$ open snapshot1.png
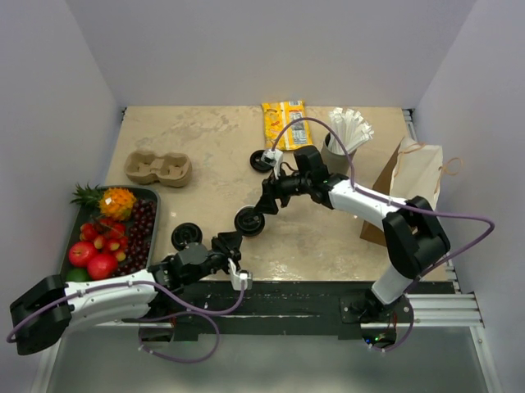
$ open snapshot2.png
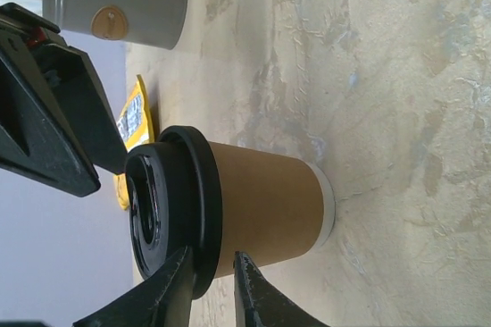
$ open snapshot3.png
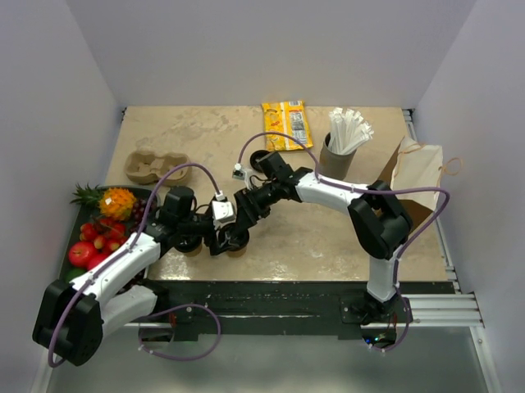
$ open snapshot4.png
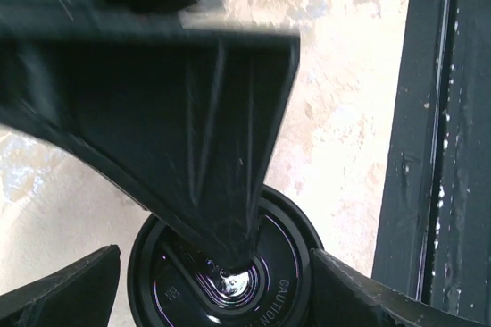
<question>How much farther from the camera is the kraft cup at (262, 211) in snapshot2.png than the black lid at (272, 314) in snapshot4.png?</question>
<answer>41 mm</answer>
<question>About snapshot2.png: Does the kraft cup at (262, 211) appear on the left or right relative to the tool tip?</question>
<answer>right</answer>
